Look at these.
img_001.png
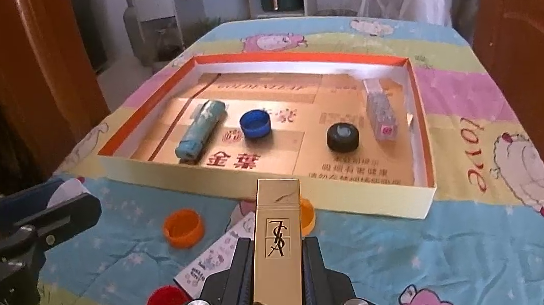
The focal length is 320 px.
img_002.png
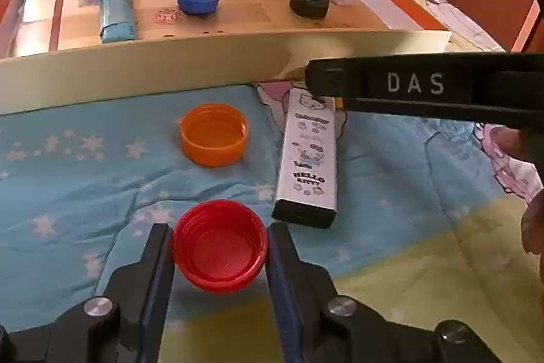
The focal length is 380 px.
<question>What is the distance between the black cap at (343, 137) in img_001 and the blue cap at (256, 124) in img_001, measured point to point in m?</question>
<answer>0.087 m.</answer>
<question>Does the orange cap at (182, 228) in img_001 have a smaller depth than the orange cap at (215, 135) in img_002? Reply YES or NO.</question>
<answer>NO.</answer>
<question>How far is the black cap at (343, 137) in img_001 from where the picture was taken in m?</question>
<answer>0.275 m.</answer>
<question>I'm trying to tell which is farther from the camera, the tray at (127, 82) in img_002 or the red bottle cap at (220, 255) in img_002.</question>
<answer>The tray.</answer>
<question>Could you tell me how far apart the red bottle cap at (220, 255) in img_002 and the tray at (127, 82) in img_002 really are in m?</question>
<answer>0.107 m.</answer>
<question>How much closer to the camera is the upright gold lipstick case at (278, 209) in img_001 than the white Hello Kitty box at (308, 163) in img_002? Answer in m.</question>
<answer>0.036 m.</answer>
